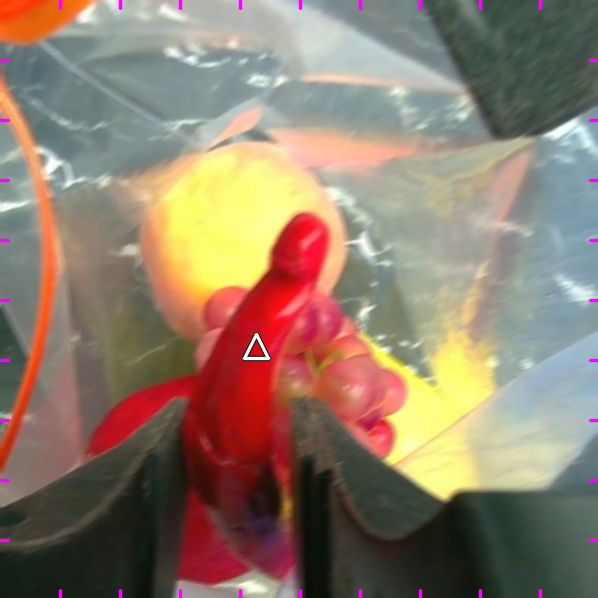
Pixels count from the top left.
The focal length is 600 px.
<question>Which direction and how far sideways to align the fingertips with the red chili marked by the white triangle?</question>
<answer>Right 0.5 cm</answer>
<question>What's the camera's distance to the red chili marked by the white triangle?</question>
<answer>12.1 cm</answer>
